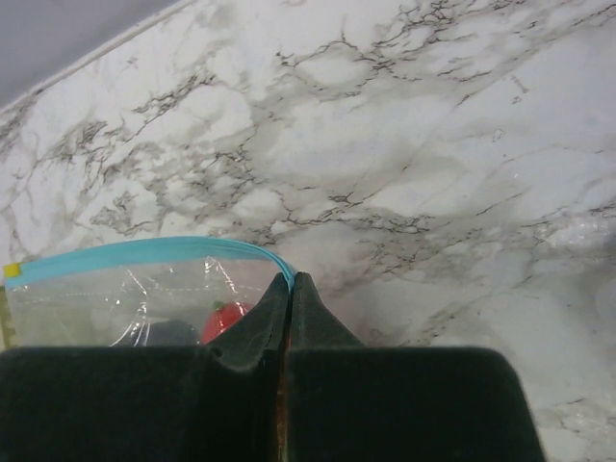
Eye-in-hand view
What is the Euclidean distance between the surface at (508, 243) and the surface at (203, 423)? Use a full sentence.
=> As the crow flies, the surface at (508, 243) to the surface at (203, 423) is 216 mm.
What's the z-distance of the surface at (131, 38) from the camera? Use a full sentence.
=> The camera is separated from the surface at (131, 38) by 365 mm.
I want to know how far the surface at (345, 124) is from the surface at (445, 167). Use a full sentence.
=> distance from the surface at (345, 124) to the surface at (445, 167) is roughly 75 mm
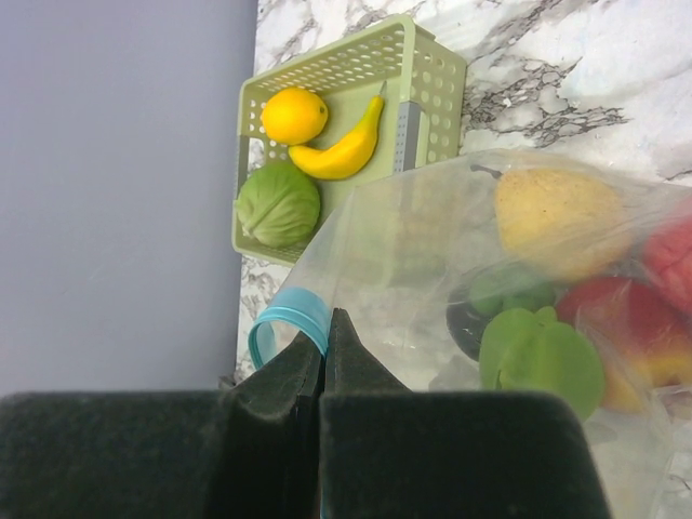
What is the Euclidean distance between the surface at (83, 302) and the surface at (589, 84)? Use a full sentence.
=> As the crow flies, the surface at (83, 302) to the surface at (589, 84) is 674 mm.
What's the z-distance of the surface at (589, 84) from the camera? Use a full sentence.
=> The camera is separated from the surface at (589, 84) by 289 mm.
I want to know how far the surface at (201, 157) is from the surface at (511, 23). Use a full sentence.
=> distance from the surface at (201, 157) to the surface at (511, 23) is roughly 519 mm
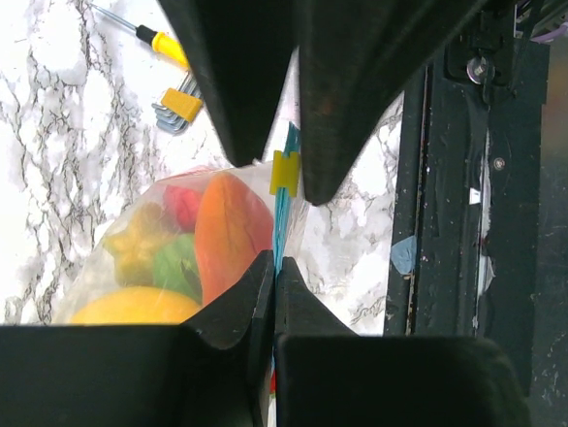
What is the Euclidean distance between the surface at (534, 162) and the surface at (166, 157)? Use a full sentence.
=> As the crow flies, the surface at (534, 162) to the surface at (166, 157) is 370 mm.
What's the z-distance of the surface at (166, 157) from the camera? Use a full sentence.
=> The camera is separated from the surface at (166, 157) by 353 mm.
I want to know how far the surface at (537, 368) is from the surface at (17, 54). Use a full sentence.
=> distance from the surface at (537, 368) to the surface at (17, 54) is roughly 578 mm
